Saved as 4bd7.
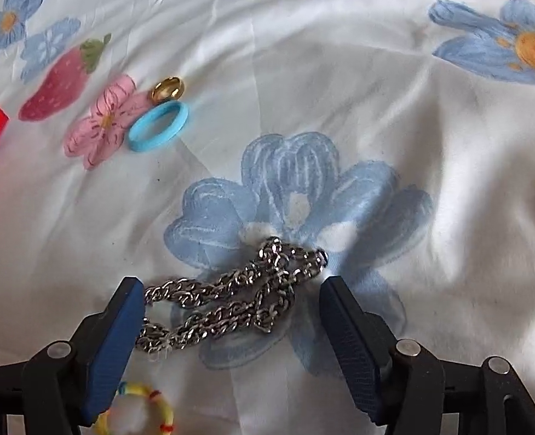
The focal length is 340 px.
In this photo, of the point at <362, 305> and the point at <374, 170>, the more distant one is the point at <374, 170>.
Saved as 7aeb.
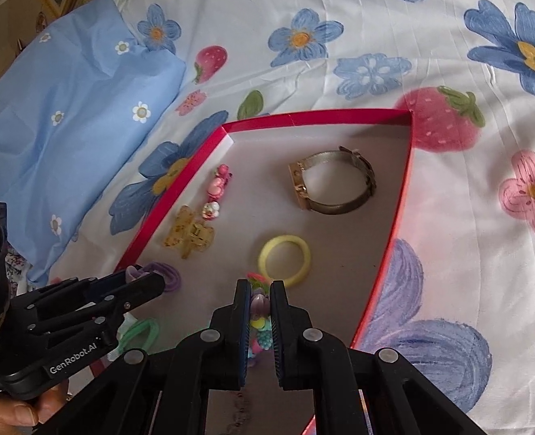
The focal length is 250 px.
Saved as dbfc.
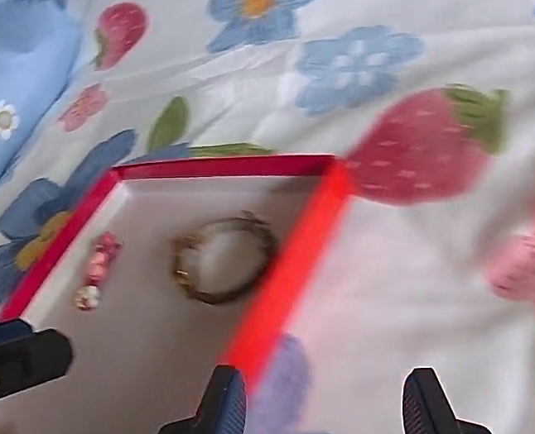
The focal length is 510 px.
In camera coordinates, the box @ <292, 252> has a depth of 9 inches.
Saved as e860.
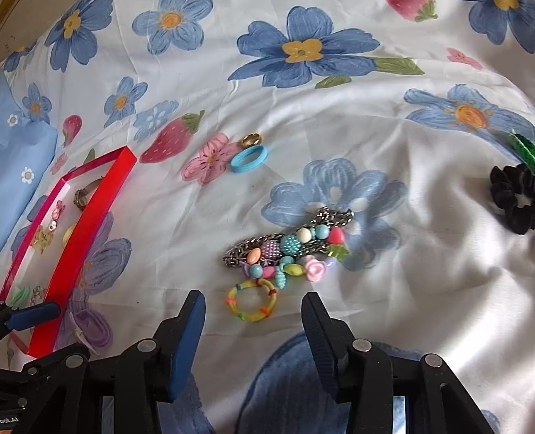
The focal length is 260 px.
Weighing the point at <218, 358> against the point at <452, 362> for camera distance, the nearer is the point at <452, 362>.
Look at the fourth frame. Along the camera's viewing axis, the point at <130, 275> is 8 inches out.
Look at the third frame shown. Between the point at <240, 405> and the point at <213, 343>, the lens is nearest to the point at <240, 405>.
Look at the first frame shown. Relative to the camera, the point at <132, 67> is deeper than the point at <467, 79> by 4 inches.
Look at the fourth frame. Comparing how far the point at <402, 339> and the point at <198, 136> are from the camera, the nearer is the point at <402, 339>.
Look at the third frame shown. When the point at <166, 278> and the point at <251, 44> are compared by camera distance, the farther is the point at <251, 44>.
